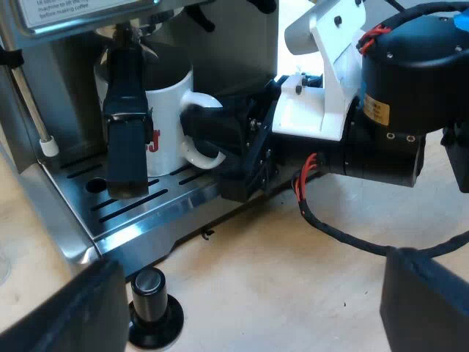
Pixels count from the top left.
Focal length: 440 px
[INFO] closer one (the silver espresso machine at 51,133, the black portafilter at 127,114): The black portafilter.
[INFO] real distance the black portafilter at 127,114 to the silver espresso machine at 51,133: 17.9 cm.
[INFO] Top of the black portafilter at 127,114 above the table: 19.6 cm.
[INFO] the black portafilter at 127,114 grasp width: 2.4 cm.
